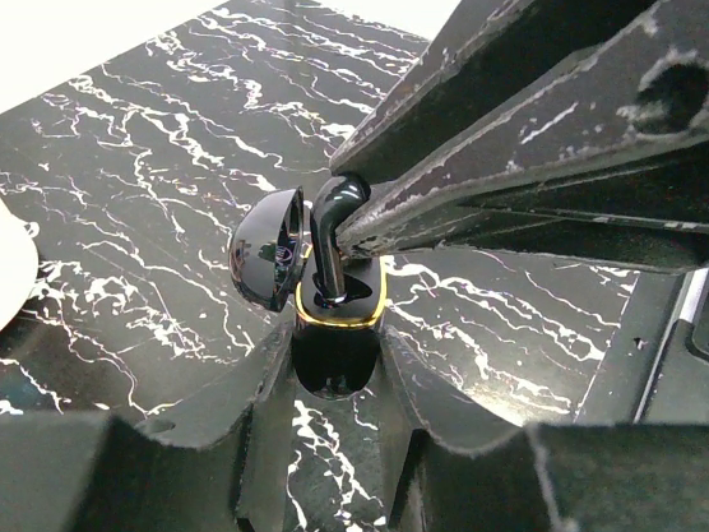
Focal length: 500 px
Which is closer to where the photo was taken from, the point at (x=426, y=112) or the point at (x=260, y=74)?
Answer: the point at (x=426, y=112)
What depth does the camera see the point at (x=343, y=522) at?
Answer: about 12.6 inches
Distance of the point at (x=32, y=317) from the lens?
Answer: about 16.1 inches
Please compute the straight-line distance between the point at (x=343, y=522) and the point at (x=119, y=133).
Answer: about 19.2 inches
